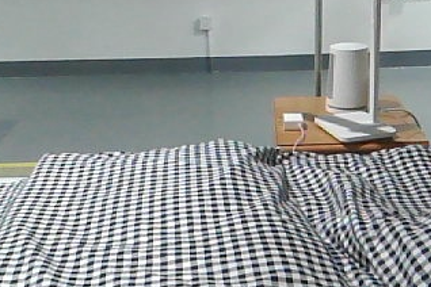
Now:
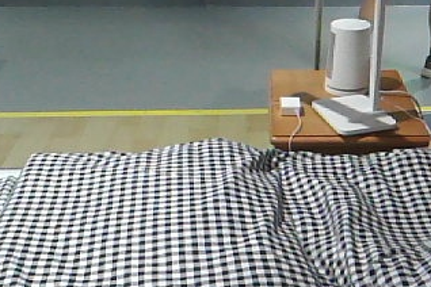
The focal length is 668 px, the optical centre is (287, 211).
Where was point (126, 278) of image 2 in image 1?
[136, 238]
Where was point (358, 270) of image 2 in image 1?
[362, 227]
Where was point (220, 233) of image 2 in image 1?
[227, 202]
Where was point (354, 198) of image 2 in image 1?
[357, 180]
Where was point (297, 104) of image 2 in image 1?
[300, 119]
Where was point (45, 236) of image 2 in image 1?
[57, 212]
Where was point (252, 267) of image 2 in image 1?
[259, 225]
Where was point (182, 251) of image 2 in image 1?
[190, 216]
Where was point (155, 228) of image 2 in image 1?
[163, 200]
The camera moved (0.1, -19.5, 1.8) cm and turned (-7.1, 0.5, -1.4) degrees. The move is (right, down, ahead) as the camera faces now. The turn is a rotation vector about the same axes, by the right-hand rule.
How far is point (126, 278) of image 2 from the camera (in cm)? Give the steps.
Match in image 1: (136, 238)
Lens distortion: small
Without the rotation = (136, 238) rotated by (7.1, -0.5, 1.4) degrees = (130, 151)
Shift in y = 151 - 278 = -127 px
Pixels from centre = 151 - 211 = -60 px
Depth = (focal length × move down - pixels from centre × move ahead) / shift = (668 × (-19.5) - (-60) × 1.8) / (-127) = (-13026 - (-108)) / (-127) = -12918 / (-127) = 101.7 cm
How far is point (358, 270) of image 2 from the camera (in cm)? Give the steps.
Match in image 1: (362, 227)
Lens distortion: small
Without the rotation = (362, 227) rotated by (7.1, -0.5, 1.4) degrees = (357, 146)
Shift in y = 146 - 270 = -124 px
Pixels from centre = 146 - 211 = -65 px
Depth = (focal length × move down - pixels from centre × move ahead) / shift = (668 × (-19.5) - (-65) × 1.8) / (-124) = (-13026 - (-117)) / (-124) = -12909 / (-124) = 104.1 cm
